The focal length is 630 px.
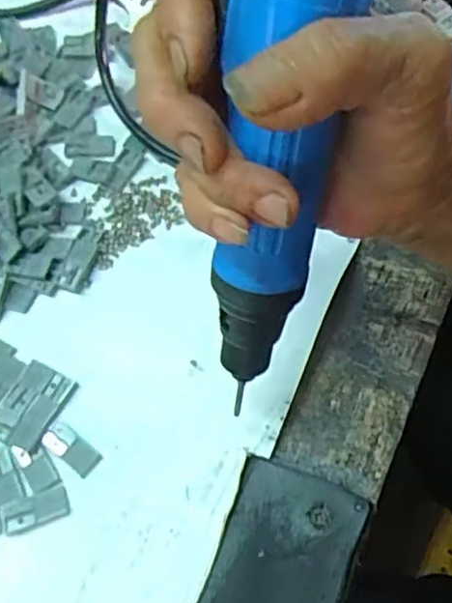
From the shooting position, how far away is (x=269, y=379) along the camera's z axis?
295 mm

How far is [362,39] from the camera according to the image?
0.154m

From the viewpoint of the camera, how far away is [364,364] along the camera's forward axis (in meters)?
0.302

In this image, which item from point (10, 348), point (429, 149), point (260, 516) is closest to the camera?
point (429, 149)

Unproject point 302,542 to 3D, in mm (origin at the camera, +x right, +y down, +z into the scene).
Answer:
(32, 100, 254)

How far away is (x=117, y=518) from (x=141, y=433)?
0.039 meters

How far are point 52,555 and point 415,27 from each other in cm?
24.8

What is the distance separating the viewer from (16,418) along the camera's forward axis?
12.26 inches

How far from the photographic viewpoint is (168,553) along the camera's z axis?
0.882 feet

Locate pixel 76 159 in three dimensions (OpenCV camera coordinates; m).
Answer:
(-0.086, -0.082, 0.390)

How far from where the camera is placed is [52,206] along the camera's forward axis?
36.7cm

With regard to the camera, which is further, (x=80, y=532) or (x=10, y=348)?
(x=10, y=348)

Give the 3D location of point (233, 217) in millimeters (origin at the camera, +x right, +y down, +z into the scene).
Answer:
(3, -23, 183)

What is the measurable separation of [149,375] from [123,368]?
1.4cm

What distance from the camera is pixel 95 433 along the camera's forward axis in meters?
0.302

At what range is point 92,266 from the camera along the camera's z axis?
348mm

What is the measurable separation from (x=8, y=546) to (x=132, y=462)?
6.2 cm

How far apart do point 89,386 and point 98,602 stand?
0.098 m

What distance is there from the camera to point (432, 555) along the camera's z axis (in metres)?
0.423

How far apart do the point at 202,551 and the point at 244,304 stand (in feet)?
0.380

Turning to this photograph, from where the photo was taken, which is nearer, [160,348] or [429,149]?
[429,149]

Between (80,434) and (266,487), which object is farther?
(80,434)

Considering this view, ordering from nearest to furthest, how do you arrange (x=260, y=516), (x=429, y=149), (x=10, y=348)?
(x=429, y=149) → (x=260, y=516) → (x=10, y=348)
